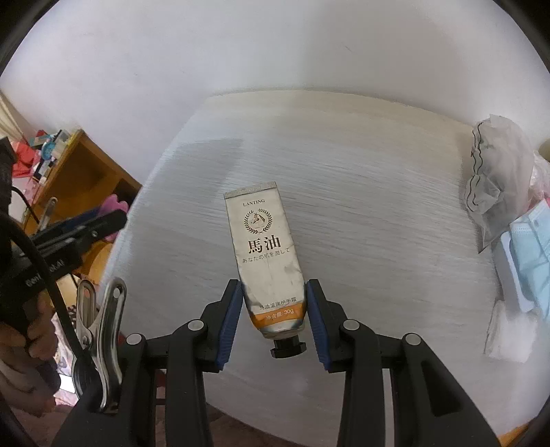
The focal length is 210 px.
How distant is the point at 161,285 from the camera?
0.684 feet

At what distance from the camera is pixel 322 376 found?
0.143m

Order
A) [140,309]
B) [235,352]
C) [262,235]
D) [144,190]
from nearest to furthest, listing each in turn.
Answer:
[262,235], [235,352], [140,309], [144,190]

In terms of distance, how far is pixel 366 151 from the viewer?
0.201 m

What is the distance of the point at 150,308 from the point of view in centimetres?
20.2

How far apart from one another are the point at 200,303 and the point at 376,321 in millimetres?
161

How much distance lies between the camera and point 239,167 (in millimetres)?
234

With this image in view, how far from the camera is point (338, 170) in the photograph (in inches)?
7.96

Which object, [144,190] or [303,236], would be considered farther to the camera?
[144,190]

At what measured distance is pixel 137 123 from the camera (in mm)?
471

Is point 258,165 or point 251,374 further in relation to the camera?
point 258,165

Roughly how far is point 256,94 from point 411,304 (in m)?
0.337

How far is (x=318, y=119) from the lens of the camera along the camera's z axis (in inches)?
9.12

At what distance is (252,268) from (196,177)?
6.68 inches

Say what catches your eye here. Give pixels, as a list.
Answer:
- wooden shelf (86, 169)

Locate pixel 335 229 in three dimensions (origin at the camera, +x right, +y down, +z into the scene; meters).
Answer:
(0.056, -0.001, 0.184)

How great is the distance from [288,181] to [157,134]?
501 millimetres

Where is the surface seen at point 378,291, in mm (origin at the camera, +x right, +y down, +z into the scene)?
(89, 51, 157)
